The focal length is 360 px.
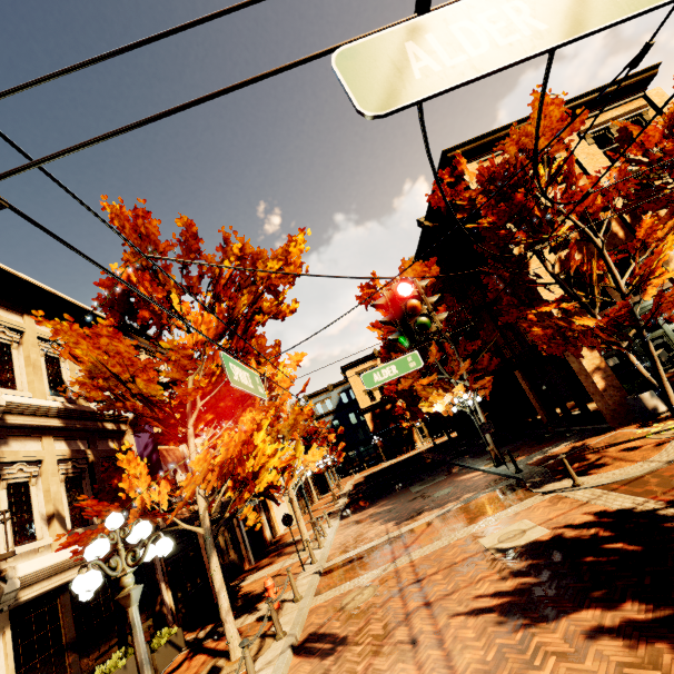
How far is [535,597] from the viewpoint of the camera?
5.83 meters

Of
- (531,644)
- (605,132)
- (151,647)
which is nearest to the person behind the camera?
(531,644)

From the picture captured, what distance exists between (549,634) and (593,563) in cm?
187

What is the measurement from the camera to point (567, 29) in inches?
65.9

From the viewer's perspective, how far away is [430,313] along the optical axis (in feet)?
16.8

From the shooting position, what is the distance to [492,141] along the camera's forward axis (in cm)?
1716

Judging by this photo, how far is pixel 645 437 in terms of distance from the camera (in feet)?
35.9

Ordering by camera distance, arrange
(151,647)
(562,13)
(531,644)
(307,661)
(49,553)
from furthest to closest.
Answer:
(151,647) > (49,553) > (307,661) > (531,644) > (562,13)

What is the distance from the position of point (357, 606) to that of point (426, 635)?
282cm

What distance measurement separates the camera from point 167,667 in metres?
9.54

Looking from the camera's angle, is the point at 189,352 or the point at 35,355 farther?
the point at 35,355

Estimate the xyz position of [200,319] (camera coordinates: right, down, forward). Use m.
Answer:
(-3.54, -0.44, 9.26)

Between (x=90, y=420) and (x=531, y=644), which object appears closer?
(x=531, y=644)

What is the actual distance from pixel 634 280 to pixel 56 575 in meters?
16.6

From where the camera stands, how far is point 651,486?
25.8 ft

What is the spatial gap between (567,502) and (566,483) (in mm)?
1469

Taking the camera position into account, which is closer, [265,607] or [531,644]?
[531,644]

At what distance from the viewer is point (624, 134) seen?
44.9 feet

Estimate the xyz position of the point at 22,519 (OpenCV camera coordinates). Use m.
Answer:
(-7.18, 4.18, 8.17)

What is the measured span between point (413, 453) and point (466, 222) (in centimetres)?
3285

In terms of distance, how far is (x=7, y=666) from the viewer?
6.62 meters

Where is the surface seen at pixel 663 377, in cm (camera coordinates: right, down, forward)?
(968, 121, 1050)

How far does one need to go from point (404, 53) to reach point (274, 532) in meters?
27.2
